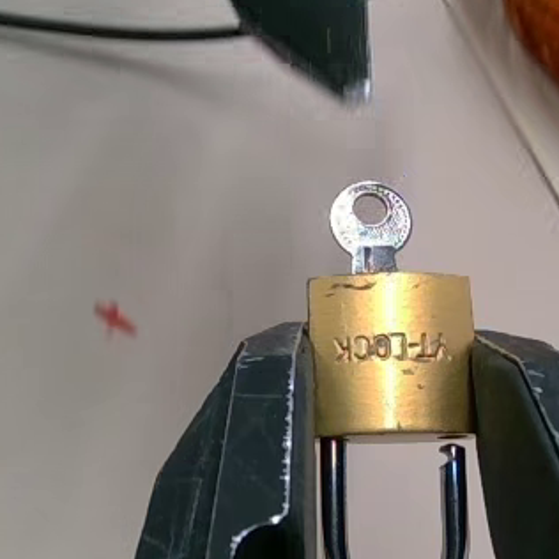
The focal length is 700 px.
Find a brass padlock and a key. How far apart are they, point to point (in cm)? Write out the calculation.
Brass padlock: pixel (393, 365), depth ≈ 9.4 cm
Key: pixel (370, 227), depth ≈ 11.0 cm
Difference across the image ≈ 2.1 cm
Depth difference = 11.0 − 9.4 = 1.6 cm
Straight-line distance = √(difference across the image² + depth difference²) = √(2.1² + 1.6²) = 2.6 cm
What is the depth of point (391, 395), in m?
0.093
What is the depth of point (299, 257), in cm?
26.7
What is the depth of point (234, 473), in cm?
6.4
